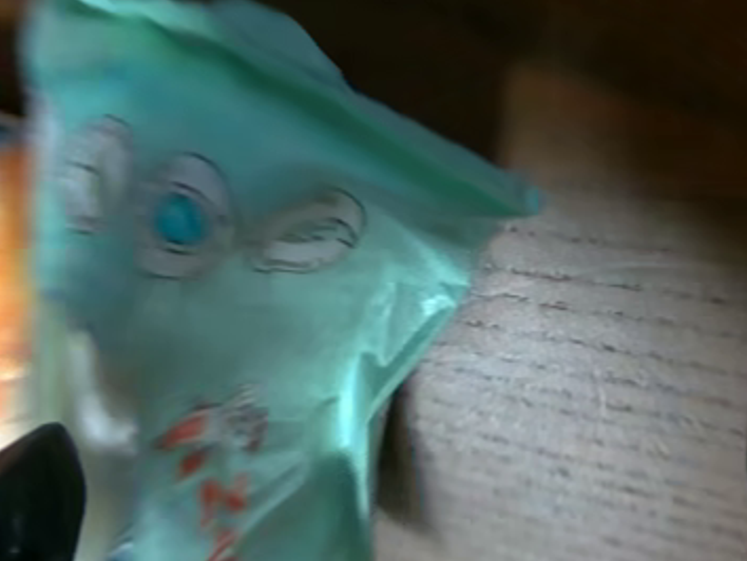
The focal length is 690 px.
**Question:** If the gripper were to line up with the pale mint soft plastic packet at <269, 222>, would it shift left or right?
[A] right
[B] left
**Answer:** B

